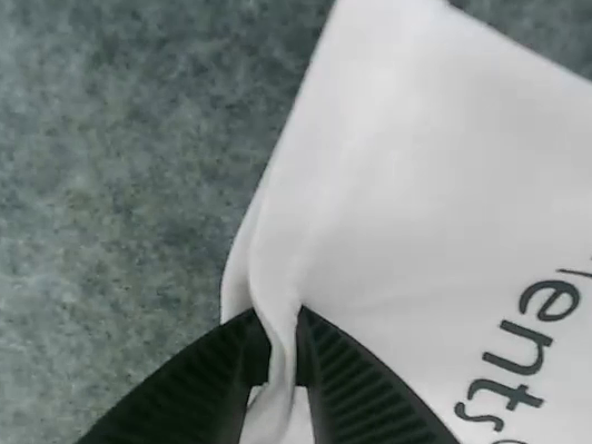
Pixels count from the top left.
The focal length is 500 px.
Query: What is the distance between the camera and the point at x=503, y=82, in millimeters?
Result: 89 millimeters.
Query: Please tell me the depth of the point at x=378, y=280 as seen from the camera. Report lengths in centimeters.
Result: 10.6 centimeters.
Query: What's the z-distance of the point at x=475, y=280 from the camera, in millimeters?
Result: 104 millimeters.
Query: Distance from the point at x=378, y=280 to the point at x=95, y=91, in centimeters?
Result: 6.6 centimeters.
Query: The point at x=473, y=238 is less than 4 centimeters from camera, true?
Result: No.
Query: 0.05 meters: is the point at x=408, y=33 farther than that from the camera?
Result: Yes.
